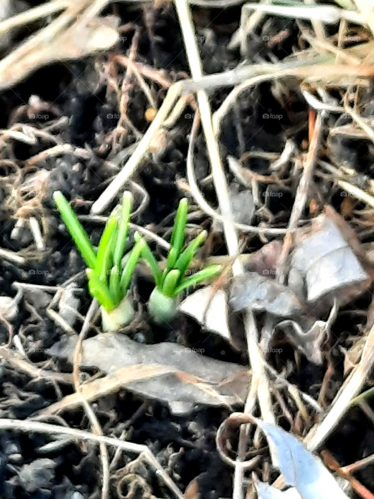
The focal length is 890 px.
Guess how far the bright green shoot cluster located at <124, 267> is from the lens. about 8.7 inches
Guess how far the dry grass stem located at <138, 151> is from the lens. about 9.2 inches
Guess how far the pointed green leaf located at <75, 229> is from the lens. about 8.1 inches
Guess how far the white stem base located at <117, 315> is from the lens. about 8.6 inches
